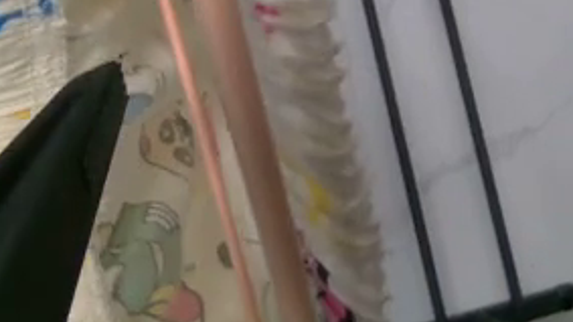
Query: distance from camera to the surface at column 375, row 169?
Result: Approx. 110.3 cm.
Query: How far is the surface at column 497, row 274 from where the picture was taken?
Result: Approx. 112.7 cm.
Query: Straight-line distance, the surface at column 497, row 274 to the surface at column 397, row 1?
Result: Approx. 50.2 cm.
